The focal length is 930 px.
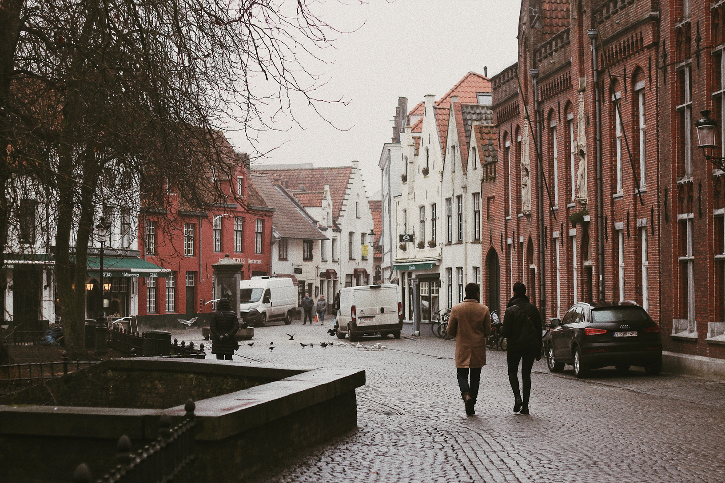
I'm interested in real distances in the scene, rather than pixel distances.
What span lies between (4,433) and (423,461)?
3.92 meters

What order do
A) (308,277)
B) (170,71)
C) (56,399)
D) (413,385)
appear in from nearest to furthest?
(170,71) → (56,399) → (413,385) → (308,277)

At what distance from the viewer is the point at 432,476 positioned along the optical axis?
8320 mm

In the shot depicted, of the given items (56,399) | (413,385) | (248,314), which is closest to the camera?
(56,399)

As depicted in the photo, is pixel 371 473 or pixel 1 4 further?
pixel 1 4

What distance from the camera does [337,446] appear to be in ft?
32.3

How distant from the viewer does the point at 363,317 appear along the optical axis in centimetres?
3875

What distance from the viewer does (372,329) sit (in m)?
39.0

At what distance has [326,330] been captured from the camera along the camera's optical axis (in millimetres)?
49750

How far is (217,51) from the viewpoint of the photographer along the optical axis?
1052 centimetres

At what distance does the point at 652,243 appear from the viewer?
24125 mm

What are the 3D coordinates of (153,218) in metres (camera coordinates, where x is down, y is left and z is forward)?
(-0.39, 3.58, 15.92)

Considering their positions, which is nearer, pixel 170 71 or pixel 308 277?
pixel 170 71

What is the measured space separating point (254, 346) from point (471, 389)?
22558mm

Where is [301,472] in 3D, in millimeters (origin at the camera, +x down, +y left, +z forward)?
(2070, 547, 8312)

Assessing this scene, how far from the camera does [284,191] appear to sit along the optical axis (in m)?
78.3

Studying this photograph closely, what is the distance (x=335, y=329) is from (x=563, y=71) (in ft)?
53.4

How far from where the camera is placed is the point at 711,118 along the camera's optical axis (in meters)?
20.2

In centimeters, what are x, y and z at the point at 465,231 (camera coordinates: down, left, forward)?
(-47, -504, 4528)

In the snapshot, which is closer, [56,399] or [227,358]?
[56,399]

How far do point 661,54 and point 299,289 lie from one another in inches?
2090

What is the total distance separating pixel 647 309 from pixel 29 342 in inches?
672

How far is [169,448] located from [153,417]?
3.61ft
